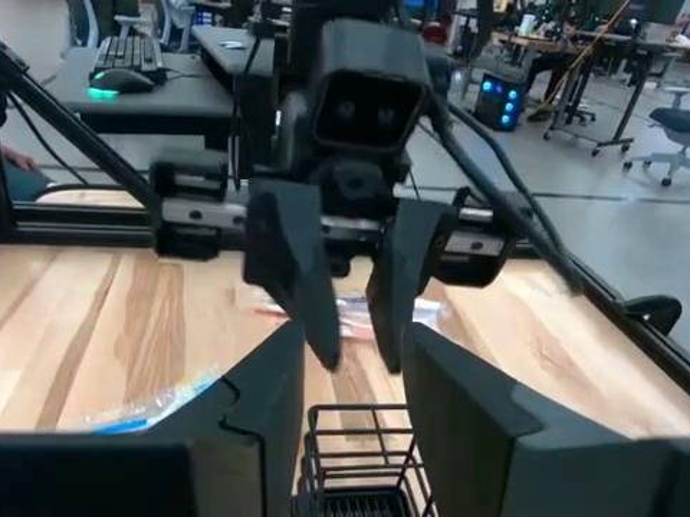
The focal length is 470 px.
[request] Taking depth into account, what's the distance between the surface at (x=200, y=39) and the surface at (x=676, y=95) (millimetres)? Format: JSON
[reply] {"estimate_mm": 5065}
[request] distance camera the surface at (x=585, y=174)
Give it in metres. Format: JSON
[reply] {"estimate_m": 3.971}
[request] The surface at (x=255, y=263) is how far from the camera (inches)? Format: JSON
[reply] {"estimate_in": 8.3}
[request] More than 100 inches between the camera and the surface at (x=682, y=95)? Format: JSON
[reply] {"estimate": true}
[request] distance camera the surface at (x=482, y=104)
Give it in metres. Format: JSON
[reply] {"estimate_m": 4.759}
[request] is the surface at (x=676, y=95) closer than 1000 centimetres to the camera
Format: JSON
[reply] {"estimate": true}
